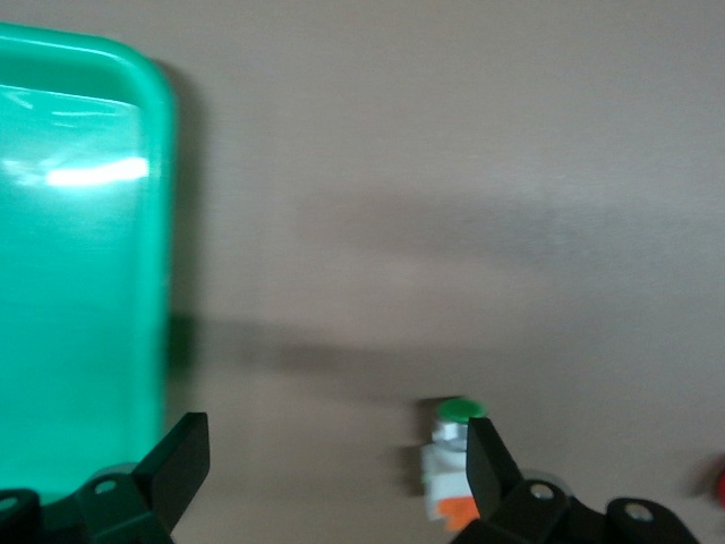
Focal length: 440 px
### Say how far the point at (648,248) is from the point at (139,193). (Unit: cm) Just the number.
26.7

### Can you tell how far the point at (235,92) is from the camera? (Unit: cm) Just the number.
20.9

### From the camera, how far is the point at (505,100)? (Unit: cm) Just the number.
21.8

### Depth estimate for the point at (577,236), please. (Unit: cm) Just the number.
23.4

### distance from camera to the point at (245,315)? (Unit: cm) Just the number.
23.0

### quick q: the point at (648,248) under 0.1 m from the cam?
No

